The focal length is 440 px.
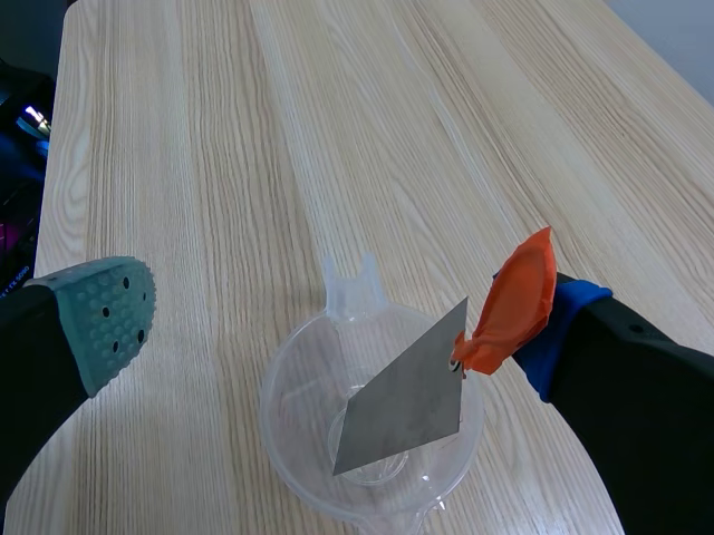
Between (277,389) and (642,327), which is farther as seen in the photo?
(277,389)

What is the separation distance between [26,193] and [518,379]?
43.54 inches

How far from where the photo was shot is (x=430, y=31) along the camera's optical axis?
46.1cm

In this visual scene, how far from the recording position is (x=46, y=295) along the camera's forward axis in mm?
81

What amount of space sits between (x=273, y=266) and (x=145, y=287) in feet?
0.693

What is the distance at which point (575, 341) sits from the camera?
0.090m

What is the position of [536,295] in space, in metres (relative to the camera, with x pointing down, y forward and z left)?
(0.007, 0.094, -0.037)

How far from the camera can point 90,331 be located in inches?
3.56

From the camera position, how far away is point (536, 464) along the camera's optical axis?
0.815 ft

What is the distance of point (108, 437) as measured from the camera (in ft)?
0.842

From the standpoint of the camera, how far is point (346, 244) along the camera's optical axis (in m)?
0.326

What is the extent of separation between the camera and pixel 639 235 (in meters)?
0.328

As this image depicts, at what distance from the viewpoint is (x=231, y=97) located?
410 mm

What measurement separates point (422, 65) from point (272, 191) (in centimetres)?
20.8

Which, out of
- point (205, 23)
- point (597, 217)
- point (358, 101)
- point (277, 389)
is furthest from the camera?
point (205, 23)

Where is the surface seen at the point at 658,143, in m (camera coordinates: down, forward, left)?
(-0.107, 0.377, -0.258)

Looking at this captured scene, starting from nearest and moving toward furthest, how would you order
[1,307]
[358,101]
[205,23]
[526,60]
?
[1,307]
[358,101]
[526,60]
[205,23]

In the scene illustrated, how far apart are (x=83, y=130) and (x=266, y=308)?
0.254 metres

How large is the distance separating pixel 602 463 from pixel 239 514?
215mm

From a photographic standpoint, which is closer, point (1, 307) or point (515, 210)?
point (1, 307)

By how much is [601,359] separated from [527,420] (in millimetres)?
201

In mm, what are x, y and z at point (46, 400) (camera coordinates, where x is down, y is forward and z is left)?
(26, 82, 60)
